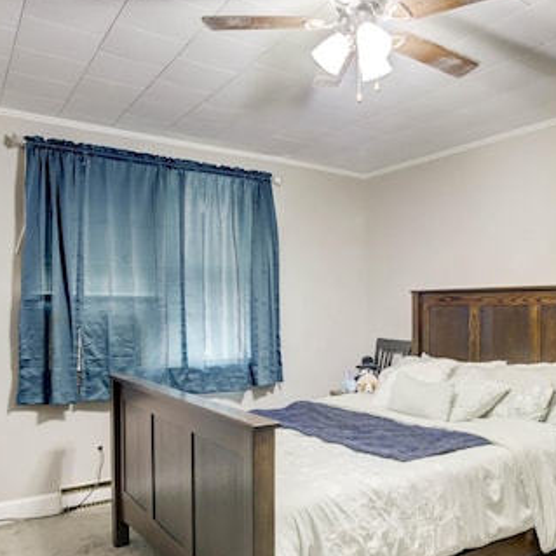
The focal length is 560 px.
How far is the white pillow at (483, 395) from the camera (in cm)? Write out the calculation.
Endpoints: (453, 390), (510, 390)
Actual size ≈ 33.1 cm
Apparent size = 510 − 453 = 57 px
Distance = focal length × actual size ÷ apparent size = 560 × 33.1 ÷ 57 = 325.2 cm
